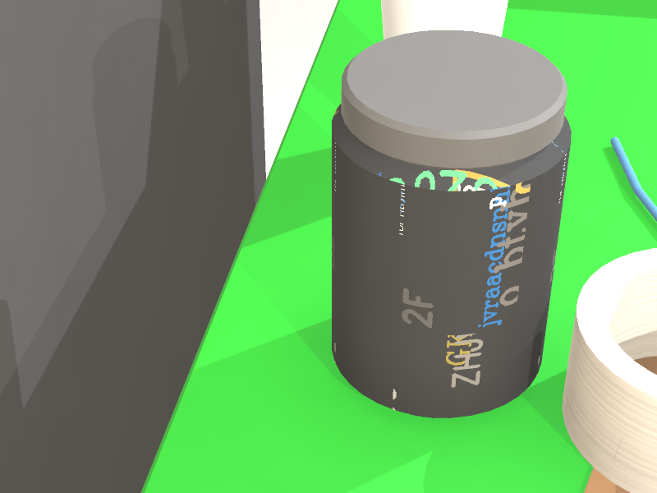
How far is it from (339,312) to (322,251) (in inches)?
3.81

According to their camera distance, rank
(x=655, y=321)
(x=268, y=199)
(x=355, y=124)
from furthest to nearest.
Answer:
(x=268, y=199)
(x=655, y=321)
(x=355, y=124)

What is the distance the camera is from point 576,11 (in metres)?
0.777

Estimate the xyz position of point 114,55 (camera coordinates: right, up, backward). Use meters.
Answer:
(-0.129, 0.115, -0.730)

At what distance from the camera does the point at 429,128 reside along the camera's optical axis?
40.1cm

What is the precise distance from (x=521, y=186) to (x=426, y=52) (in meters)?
0.067

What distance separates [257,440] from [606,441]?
131mm

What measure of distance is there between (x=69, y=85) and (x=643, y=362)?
1.126 ft

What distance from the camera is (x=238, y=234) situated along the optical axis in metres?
1.122

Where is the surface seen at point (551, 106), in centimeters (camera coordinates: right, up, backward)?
(7.6, 4.8, -41.3)

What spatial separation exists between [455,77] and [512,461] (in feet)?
0.476

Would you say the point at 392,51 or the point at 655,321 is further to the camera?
the point at 655,321

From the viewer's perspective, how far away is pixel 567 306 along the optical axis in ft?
1.747

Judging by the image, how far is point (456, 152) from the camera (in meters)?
0.402

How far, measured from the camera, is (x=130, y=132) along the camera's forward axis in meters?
0.775

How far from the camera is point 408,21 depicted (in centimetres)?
57.1

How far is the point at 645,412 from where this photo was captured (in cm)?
42.0

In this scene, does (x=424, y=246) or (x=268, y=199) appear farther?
(x=268, y=199)

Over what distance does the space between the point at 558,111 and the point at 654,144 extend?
248mm

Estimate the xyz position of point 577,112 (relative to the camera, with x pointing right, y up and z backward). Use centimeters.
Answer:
(13.8, 7.4, -67.1)

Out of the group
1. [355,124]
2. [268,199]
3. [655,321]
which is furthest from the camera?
[268,199]

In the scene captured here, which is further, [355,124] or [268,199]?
[268,199]

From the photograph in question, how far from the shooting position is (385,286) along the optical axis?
43.9 cm
